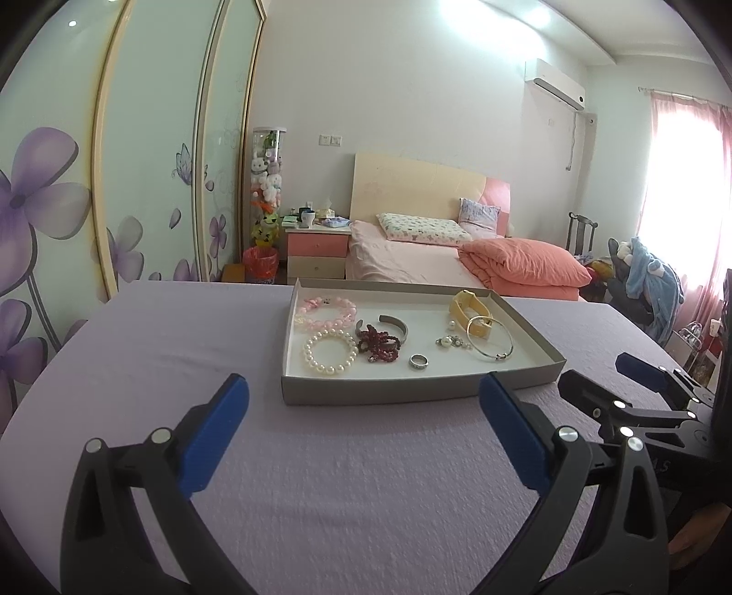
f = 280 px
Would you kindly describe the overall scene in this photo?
A gripper is reaching over a cloth-covered table that holds a shallow box of small accessories. Behind the table is a bright bedroom with a bed, a nightstand and a wall-mounted air conditioner. Light comes in through a curtained window on the right.
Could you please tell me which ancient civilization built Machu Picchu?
Machu Picchu was built by the Inca civilization.
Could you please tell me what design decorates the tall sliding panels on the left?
They are decorated with large purple flowers on a pale green background.
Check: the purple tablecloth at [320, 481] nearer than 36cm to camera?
yes
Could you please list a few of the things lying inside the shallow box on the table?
A pearl-like bracelet, a pink beaded bracelet, an open cuff, a ring, a thin bangle and a yellow band.
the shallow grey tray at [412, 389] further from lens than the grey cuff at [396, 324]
no
